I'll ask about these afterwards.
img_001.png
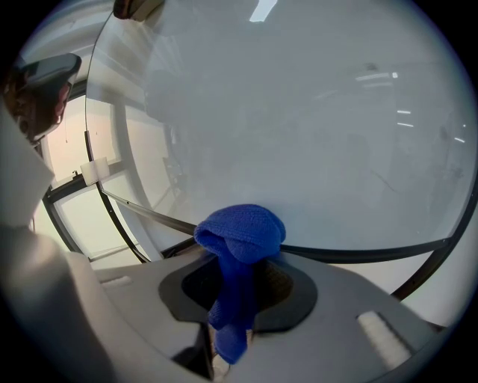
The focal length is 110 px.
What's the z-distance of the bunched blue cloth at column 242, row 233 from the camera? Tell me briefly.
Roughly 8.0 cm.
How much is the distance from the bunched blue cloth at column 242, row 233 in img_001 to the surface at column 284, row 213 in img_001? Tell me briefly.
Just about 4.1 cm.
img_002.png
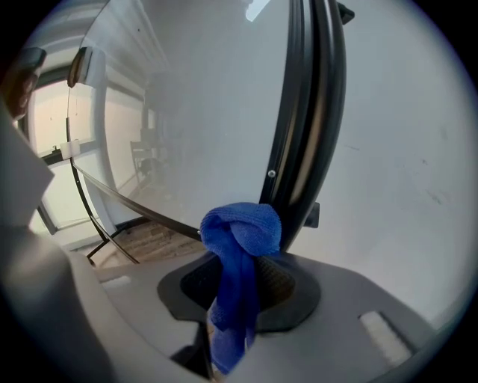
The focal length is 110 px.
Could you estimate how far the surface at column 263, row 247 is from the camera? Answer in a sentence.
Its depth is about 8.3 cm.
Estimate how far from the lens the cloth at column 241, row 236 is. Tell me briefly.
Somewhere near 8.5 cm.
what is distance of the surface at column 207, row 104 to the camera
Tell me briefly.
Depth: 8.9 cm.
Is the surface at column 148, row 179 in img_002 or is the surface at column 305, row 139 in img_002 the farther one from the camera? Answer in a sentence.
My answer is the surface at column 148, row 179 in img_002.
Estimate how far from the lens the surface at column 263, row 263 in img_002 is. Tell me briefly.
About 7.9 cm.
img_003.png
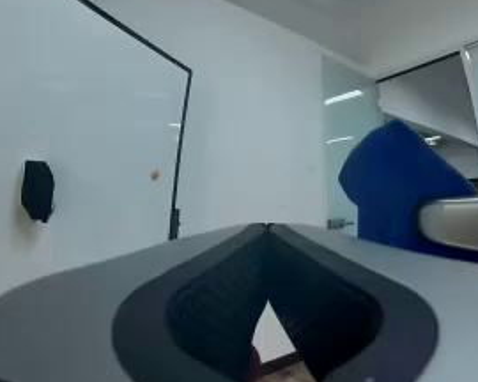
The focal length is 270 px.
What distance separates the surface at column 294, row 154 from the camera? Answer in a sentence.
The depth is 201.2 cm.
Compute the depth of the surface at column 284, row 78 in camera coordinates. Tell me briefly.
Approximately 196.1 cm.
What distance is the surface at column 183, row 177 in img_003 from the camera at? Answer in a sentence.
I'd say 154.5 cm.
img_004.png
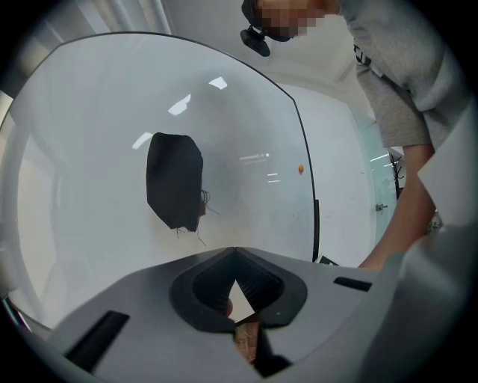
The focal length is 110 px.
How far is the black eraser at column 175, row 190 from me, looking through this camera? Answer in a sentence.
I'd estimate 13.0 cm.
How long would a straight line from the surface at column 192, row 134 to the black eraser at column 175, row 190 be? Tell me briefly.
~12.9 cm
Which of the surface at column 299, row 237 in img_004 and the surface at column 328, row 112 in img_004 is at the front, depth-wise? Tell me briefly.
The surface at column 299, row 237 in img_004.
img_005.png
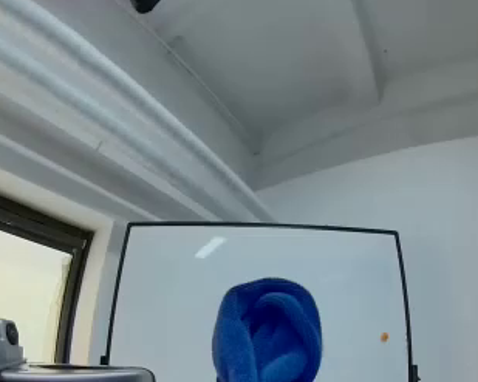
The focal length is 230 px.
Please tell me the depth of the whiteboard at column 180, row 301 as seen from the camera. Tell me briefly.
82.8 cm, roughly.
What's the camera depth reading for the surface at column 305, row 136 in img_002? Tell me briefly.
Roughly 6.5 cm from the viewpoint.
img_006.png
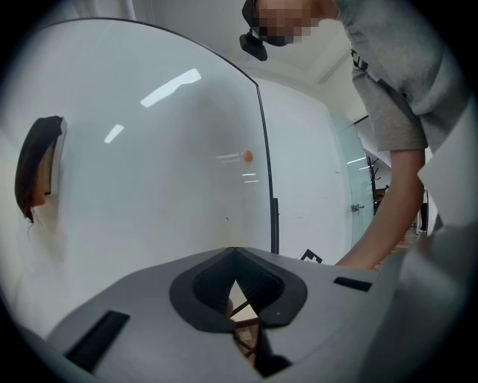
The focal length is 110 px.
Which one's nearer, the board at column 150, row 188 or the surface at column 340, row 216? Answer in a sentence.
Pretty sure it's the board at column 150, row 188.
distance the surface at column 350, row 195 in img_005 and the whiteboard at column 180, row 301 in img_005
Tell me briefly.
~142.1 cm
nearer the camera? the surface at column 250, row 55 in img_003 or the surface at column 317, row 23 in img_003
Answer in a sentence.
The surface at column 250, row 55 in img_003 is in front.
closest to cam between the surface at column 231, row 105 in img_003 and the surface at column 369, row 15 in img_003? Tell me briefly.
The surface at column 231, row 105 in img_003.
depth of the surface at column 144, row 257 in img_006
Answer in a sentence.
The surface at column 144, row 257 in img_006 sits about 13.5 cm away.
